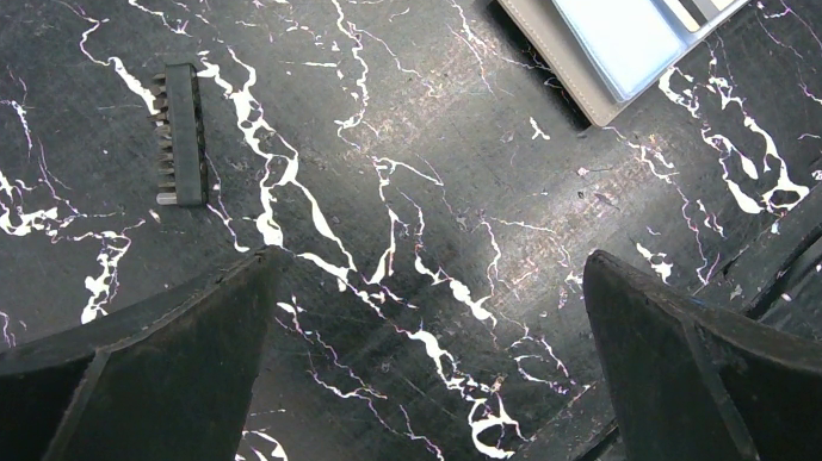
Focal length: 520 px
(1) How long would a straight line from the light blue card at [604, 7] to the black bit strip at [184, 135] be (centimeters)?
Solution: Approximately 23.8 cm.
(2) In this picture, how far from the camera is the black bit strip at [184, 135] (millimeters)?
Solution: It's roughly 275 mm from the lens.
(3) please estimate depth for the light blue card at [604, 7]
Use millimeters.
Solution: Roughly 282 mm from the viewpoint.
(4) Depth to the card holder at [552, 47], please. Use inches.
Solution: The camera is 10.9 in from the card holder at [552, 47].
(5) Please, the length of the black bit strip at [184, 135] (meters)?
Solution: I'd guess 0.079 m.
